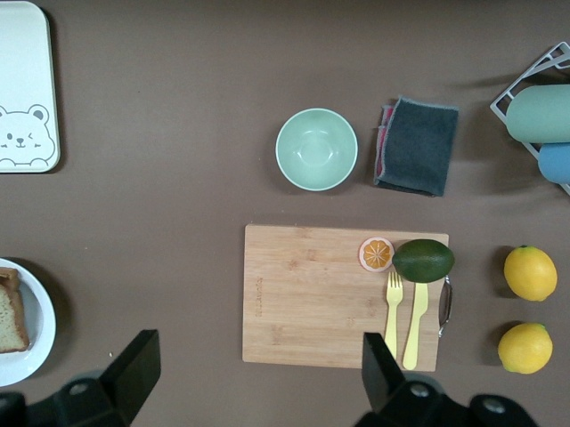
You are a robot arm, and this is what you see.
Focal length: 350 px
Operator: Under 0.55 m from my fingertips to the orange slice? (Y/N)
Robot: Y
Operator: Left/right offset of the green bowl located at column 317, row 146 with respect to the end effector in m? Reply in plain English.
Robot: The left/right gap between the gripper fingers and the green bowl measures 0.062 m to the right.
Operator: find the forward offset of the green bowl from the fingertips along the gripper's axis
(in m) Reply in plain English.
Robot: Only counting the approach direction, the green bowl is forward of the fingertip plane by 0.399 m.
